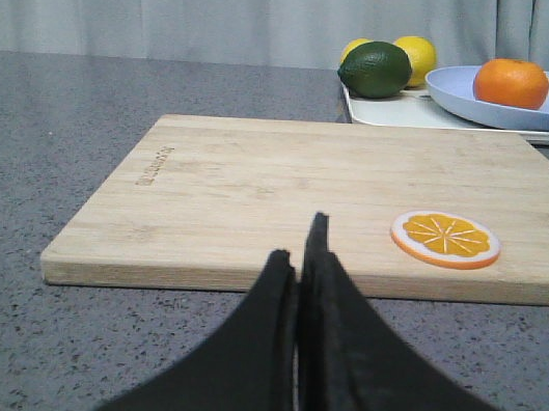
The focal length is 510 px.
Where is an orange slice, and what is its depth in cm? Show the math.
Position in the image: (444, 239)
Endpoints: (391, 228), (500, 250)
Size in the image = sqrt((500 - 391)**2 + (250 - 228)**2) = 111 px
Actual size ~ 5.8 cm
Depth = focal length * actual size / size in the image = 510 * 5.8 / 111 = 26.6 cm
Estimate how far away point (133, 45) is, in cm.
76.6
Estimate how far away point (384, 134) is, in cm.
45.7
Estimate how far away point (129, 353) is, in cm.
21.8
